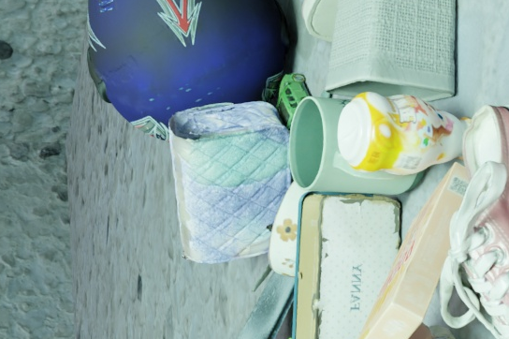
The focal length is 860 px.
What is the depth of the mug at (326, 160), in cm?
74.8
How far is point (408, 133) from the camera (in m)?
0.646
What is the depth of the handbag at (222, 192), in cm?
101.5
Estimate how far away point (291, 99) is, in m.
1.009
